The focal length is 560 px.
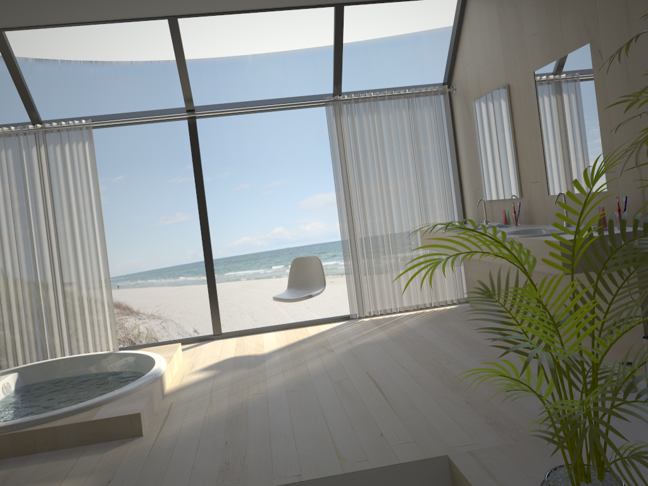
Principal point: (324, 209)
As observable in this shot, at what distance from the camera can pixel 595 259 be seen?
9.31 feet

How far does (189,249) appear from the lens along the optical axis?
15.1 m

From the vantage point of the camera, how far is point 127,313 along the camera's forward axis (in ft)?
47.2

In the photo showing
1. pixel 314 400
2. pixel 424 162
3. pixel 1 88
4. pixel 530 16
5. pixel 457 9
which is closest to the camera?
pixel 314 400

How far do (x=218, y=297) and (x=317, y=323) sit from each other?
34.2 feet

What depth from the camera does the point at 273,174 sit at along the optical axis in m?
15.5

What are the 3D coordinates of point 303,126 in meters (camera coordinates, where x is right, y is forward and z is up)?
(-0.57, 15.50, 2.28)

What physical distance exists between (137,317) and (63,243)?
33.5ft

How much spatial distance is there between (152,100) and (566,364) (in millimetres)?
14698

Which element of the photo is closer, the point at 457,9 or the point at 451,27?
the point at 457,9

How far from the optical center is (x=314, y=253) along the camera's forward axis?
15512 mm

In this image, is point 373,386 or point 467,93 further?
point 467,93

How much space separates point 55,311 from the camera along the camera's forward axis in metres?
4.91

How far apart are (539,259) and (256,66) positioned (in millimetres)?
13463

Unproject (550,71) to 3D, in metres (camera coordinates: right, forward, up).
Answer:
(1.49, 3.68, 0.91)

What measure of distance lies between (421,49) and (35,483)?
566 inches

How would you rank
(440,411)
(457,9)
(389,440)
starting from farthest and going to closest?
(457,9) > (440,411) > (389,440)

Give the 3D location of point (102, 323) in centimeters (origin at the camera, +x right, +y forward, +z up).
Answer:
(-195, 494, -100)

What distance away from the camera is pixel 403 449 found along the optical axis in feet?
7.96

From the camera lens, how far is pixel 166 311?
48.5 feet

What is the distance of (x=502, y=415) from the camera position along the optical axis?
2.66 metres

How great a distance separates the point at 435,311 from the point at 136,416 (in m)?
3.07

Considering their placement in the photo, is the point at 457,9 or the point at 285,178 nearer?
the point at 457,9
